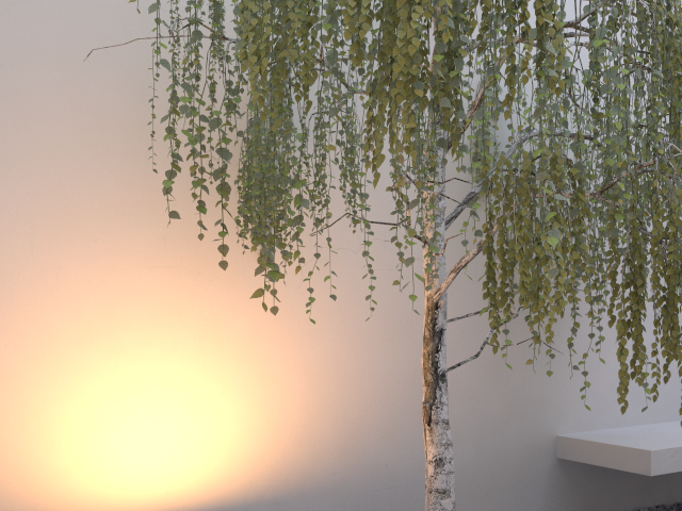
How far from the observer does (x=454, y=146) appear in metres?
2.32

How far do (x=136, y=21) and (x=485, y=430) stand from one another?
2003 mm

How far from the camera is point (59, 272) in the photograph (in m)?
3.34

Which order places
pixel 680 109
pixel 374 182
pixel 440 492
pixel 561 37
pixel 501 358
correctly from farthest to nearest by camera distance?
pixel 501 358 > pixel 440 492 > pixel 680 109 > pixel 374 182 > pixel 561 37

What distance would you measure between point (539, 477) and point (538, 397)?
0.36m

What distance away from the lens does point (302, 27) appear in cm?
245

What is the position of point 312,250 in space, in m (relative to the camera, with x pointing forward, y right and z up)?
(3.62, -0.10, 0.02)

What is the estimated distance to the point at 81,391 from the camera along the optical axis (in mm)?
3331

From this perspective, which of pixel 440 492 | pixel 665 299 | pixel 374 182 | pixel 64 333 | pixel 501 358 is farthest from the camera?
pixel 501 358

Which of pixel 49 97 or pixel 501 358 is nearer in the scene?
pixel 49 97

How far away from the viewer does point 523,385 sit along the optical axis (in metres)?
3.90

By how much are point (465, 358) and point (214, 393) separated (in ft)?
3.25

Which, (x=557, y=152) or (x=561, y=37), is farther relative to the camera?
(x=557, y=152)

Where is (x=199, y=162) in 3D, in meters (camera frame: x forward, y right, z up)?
(3.51, -0.47, 0.32)

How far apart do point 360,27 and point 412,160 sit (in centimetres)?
32

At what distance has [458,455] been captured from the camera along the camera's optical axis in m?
3.77

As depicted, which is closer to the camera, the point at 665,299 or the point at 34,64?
the point at 665,299

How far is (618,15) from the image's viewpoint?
2730 mm

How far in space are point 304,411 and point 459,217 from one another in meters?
1.01

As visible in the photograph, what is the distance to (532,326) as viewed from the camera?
12.1 feet

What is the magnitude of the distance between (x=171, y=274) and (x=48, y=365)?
467 millimetres

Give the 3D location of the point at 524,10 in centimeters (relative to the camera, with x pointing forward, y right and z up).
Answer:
(221, 42, 60)

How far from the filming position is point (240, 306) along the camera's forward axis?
352cm
